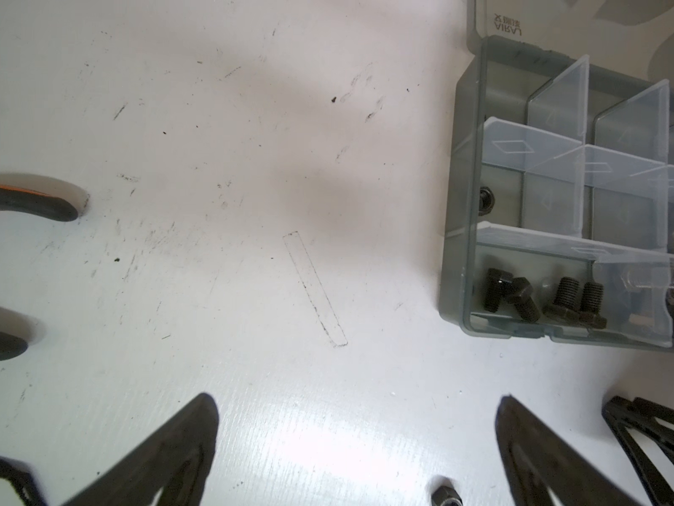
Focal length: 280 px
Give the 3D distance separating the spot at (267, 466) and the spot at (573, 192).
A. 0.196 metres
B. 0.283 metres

B

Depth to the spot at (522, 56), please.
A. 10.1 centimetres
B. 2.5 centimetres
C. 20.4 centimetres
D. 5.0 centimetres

C

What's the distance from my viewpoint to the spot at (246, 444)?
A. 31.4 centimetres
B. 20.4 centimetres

B

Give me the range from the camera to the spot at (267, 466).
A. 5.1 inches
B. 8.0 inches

B

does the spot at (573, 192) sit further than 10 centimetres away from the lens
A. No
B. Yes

B

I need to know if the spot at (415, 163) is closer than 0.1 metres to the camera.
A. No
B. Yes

A

